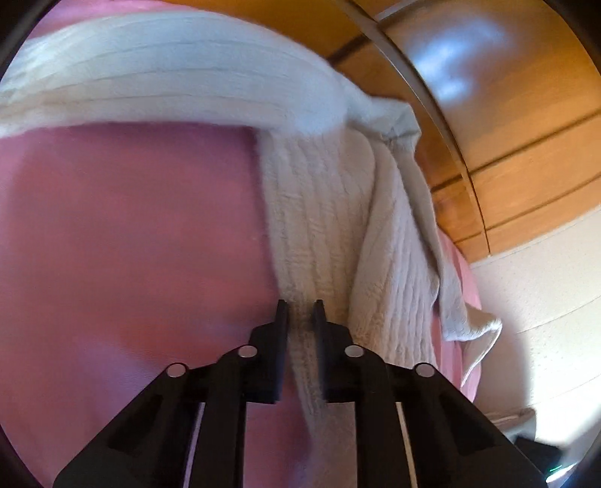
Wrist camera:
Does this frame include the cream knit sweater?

yep

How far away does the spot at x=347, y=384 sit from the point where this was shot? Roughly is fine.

The depth is 6 cm.

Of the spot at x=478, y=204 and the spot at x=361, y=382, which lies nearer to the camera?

The spot at x=361, y=382 is the nearer one.

